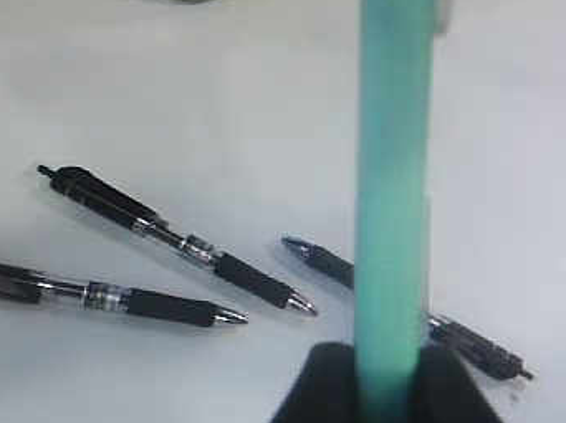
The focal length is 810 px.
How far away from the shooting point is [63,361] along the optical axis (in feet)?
1.159

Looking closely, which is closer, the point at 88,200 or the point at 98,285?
the point at 98,285

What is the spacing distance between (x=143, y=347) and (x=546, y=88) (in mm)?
331

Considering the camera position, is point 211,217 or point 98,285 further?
point 211,217

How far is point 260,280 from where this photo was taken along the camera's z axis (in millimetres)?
391

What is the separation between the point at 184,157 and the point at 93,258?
0.074m

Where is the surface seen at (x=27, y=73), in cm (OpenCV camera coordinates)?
(-12.7, -6.9, 42.5)

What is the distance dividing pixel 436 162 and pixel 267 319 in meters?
0.153

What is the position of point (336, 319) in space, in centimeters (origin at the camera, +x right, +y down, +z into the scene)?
(2.6, 5.3, 39.9)

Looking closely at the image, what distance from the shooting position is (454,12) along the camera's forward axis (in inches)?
21.81

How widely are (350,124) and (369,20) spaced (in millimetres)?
386

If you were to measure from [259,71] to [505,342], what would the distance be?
0.205 meters

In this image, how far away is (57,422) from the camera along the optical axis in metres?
0.340

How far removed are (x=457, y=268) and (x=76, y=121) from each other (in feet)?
0.697

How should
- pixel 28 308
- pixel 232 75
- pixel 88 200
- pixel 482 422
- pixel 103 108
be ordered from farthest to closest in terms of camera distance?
1. pixel 232 75
2. pixel 103 108
3. pixel 88 200
4. pixel 28 308
5. pixel 482 422

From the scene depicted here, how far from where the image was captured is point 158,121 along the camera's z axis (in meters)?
0.431

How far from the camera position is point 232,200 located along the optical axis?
41.9 cm

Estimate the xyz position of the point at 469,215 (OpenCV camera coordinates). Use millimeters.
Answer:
(107, 3, 462)

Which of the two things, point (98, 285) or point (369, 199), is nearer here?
point (369, 199)

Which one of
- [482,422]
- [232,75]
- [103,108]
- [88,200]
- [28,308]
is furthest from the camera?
[232,75]

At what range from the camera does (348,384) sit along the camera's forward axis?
0.105 metres

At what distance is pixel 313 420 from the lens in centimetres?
9.5

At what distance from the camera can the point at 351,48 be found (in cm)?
50.3
